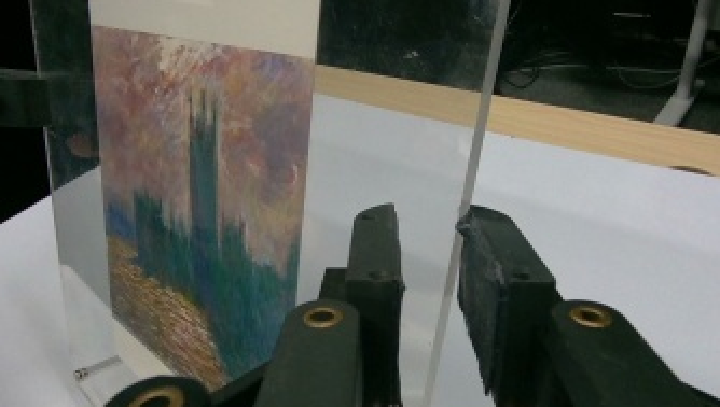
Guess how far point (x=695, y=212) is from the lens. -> approximately 32.1 centimeters
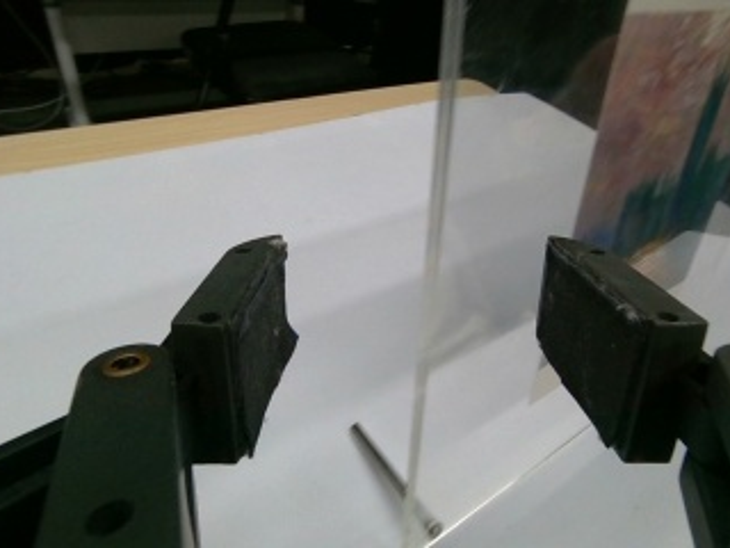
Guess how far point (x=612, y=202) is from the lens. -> approximately 19.5 centimeters
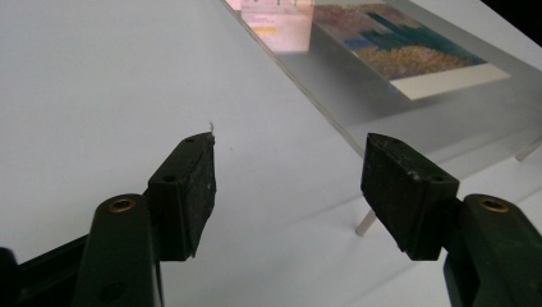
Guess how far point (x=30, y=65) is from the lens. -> approximately 19.9 centimeters
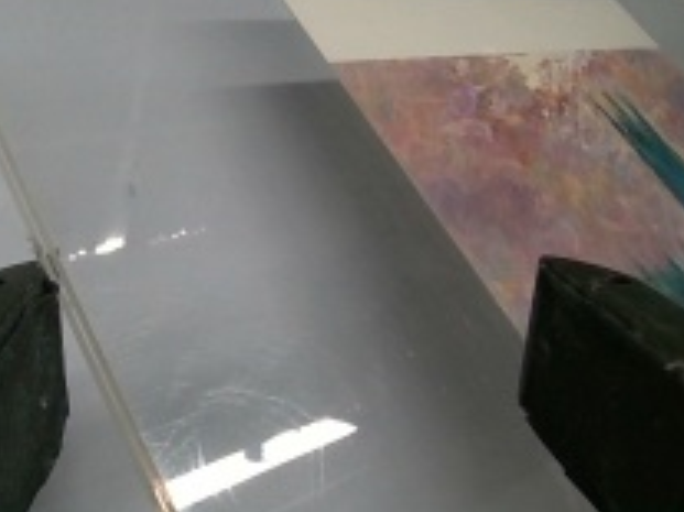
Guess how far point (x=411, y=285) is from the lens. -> approximately 17.1 centimeters
